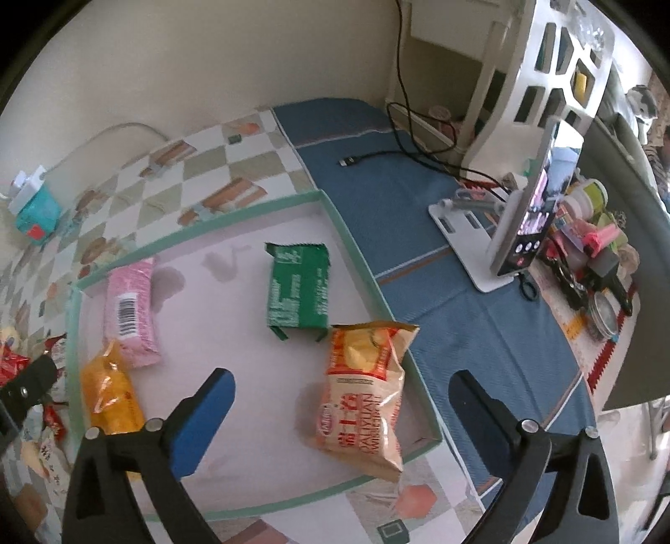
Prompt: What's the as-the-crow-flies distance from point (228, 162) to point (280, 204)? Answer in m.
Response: I'd say 0.144 meters.

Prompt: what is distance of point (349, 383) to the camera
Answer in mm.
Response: Estimated at 141 millimeters.

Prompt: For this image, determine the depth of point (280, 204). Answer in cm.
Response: I'd say 22.1 centimeters.

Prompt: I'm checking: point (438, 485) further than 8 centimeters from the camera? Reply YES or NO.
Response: YES.

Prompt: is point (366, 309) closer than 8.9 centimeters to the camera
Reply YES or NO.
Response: NO.

